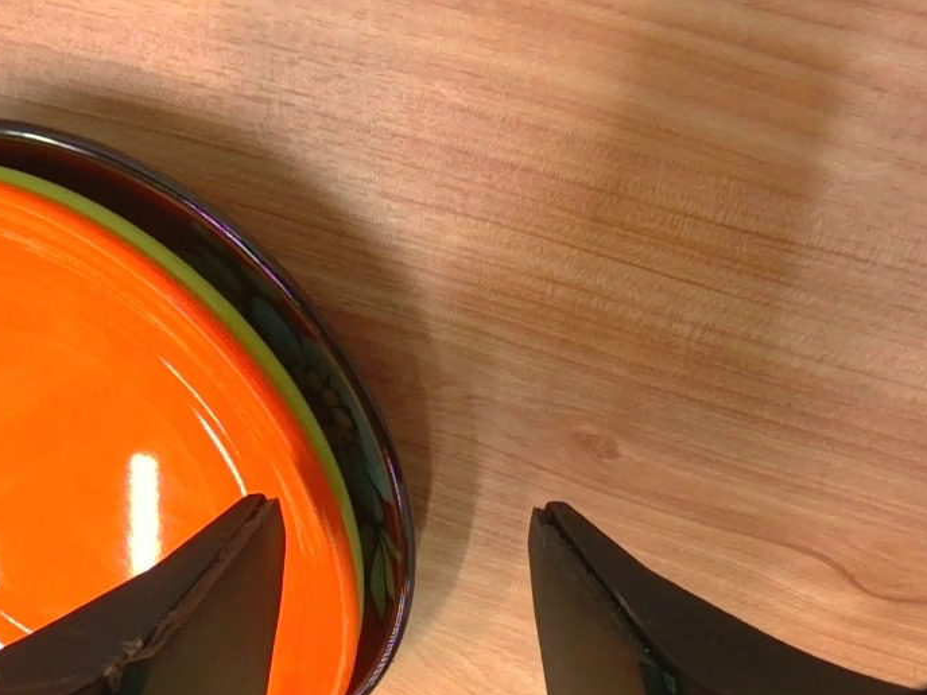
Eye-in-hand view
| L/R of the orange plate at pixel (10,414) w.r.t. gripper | left |
